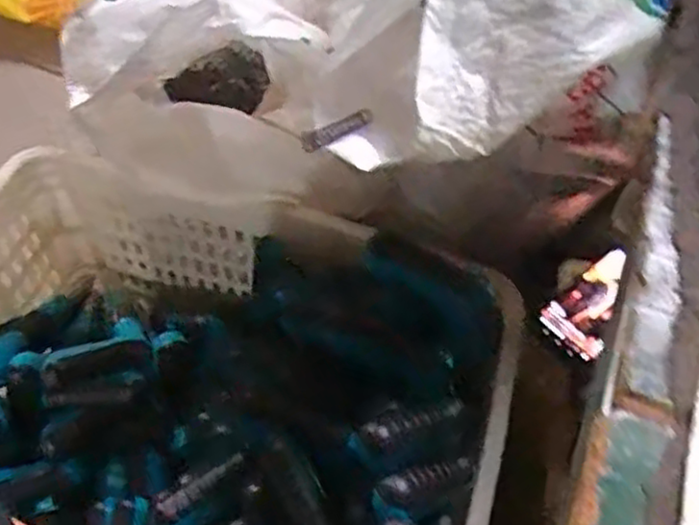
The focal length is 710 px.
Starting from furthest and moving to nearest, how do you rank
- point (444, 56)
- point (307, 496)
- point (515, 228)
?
point (515, 228), point (307, 496), point (444, 56)

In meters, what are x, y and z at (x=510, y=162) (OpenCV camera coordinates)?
(0.144, -0.090, 0.640)

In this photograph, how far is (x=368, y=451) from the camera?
585 mm

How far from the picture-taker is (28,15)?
1347 mm

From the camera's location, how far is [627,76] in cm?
58.4

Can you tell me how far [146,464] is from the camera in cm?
73.3

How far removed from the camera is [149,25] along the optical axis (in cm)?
58.1

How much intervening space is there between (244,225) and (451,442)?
0.37m

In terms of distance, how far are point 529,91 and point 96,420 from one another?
1.784 ft

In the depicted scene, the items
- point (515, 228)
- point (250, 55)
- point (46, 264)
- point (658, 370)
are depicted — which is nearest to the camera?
point (658, 370)

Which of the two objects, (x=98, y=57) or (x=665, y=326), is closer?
(x=665, y=326)

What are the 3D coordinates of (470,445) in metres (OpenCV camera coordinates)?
(0.104, 0.157, 0.616)

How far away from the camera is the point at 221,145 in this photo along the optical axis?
75.9 centimetres

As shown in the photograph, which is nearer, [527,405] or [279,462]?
[279,462]

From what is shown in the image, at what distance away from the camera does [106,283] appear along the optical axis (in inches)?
39.94

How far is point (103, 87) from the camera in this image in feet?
1.90

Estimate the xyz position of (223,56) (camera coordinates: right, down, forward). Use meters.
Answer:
(-0.203, -0.332, 1.137)

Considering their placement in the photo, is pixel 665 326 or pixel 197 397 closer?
pixel 665 326

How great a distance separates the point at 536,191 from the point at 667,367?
1.045ft

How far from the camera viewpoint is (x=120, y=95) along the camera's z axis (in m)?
0.60

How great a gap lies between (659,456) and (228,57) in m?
0.96

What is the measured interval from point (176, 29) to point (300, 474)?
1.242 feet
